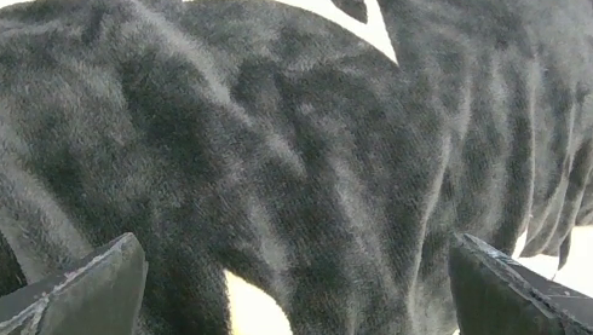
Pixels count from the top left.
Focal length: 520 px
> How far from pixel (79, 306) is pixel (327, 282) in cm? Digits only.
11.3
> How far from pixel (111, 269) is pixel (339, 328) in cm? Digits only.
10.5
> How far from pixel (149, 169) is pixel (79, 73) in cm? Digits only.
5.3
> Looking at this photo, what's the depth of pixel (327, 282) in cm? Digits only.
20.0
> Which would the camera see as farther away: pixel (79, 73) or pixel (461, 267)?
pixel (79, 73)
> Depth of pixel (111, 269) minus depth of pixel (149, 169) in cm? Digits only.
-7.3
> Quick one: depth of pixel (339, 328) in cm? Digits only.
19.9
